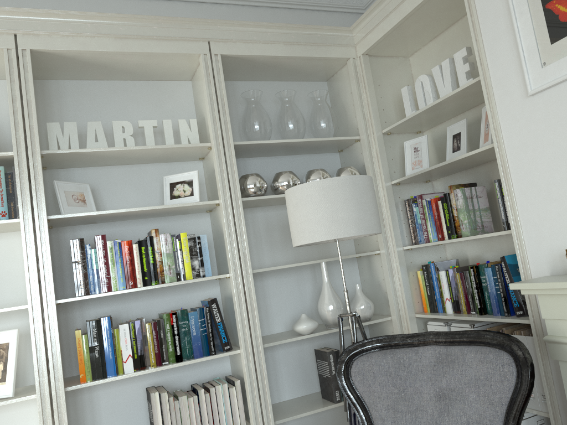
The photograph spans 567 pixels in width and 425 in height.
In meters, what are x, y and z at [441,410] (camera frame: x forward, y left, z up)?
(1.87, -0.60, -0.75)

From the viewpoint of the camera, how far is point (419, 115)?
279cm

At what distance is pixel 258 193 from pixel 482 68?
1.31 meters

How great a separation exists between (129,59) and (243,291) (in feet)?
4.64

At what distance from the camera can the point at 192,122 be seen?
112 inches

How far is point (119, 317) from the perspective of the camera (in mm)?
2731

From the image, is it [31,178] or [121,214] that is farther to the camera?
[121,214]

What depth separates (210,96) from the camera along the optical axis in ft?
8.99

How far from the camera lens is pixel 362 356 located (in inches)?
82.8

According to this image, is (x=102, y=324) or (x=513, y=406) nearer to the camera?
(x=513, y=406)

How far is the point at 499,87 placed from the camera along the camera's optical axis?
216cm

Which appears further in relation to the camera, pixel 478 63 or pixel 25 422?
pixel 25 422

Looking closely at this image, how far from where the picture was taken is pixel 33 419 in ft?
8.21

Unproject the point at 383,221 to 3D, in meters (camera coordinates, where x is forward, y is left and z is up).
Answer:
(3.04, -0.62, -0.06)

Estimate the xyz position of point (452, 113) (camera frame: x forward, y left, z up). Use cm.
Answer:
(285, -98, 57)

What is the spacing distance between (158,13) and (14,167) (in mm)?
1375

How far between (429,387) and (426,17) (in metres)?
1.97

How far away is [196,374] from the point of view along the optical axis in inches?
112

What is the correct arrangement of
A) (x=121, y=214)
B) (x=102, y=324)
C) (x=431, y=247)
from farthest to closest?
(x=431, y=247)
(x=121, y=214)
(x=102, y=324)

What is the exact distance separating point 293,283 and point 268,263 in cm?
21

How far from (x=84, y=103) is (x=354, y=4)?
81.0 inches

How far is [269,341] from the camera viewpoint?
275 centimetres

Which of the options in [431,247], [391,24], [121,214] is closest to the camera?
[121,214]
